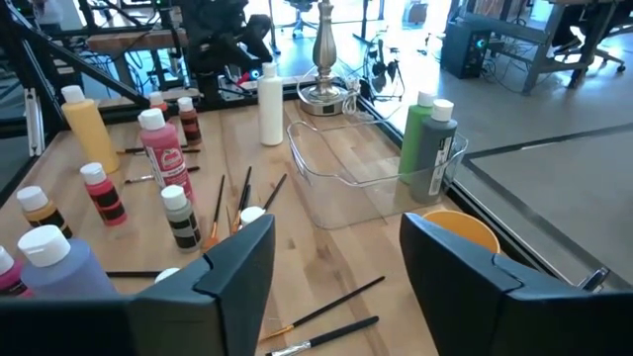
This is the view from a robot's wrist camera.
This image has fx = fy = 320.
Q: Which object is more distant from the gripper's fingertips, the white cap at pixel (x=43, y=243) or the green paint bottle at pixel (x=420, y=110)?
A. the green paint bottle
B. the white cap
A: A
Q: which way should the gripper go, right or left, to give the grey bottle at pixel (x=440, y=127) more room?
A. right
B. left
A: B
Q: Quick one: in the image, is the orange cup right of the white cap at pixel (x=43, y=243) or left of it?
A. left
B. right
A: B
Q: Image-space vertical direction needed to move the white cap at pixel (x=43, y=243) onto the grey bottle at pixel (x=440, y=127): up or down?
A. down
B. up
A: B
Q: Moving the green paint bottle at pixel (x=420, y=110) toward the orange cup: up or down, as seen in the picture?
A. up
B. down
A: B
